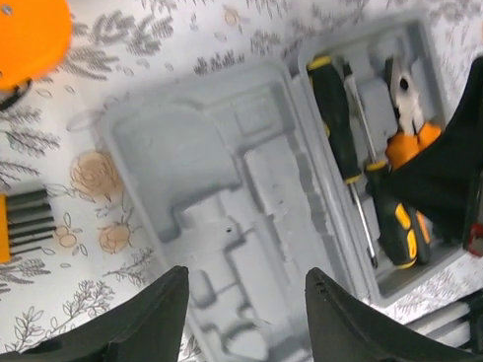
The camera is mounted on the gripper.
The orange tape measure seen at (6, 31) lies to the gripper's left.
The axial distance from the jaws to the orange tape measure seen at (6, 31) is 4.2in.
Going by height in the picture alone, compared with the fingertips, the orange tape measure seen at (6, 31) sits higher.
